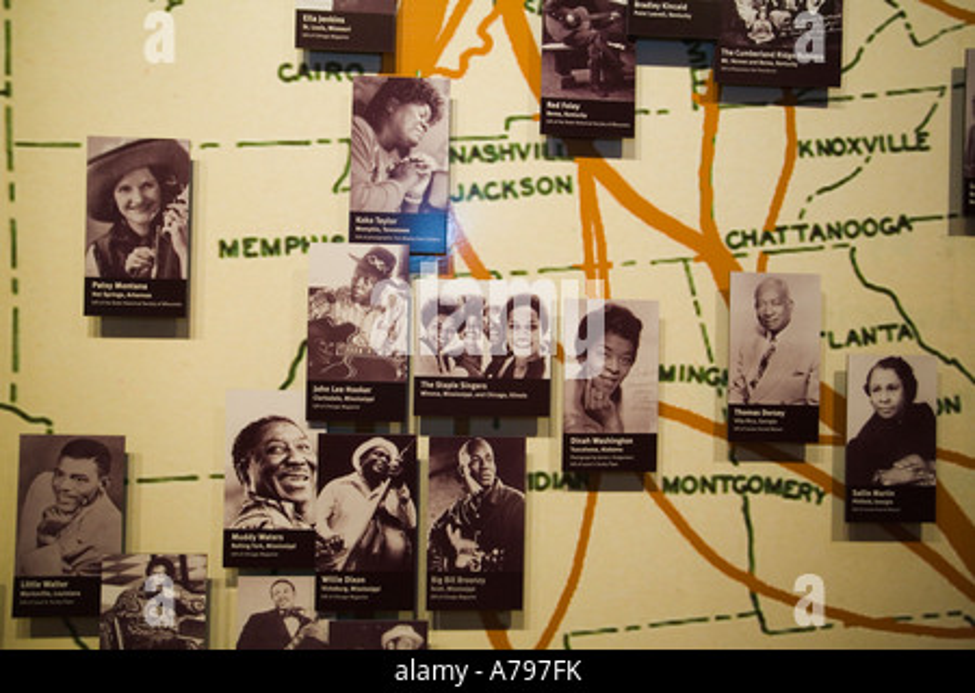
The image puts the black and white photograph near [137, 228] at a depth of 1190 millimeters.
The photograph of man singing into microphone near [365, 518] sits 1199 millimeters from the camera.
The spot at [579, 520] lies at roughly 1217 millimeters from the camera.
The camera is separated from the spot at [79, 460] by 1186 millimeters.
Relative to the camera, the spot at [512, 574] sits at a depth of 1207 millimeters.
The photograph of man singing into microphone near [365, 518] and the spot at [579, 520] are 219 millimeters apart.
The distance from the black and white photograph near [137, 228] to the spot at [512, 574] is 516 millimeters.
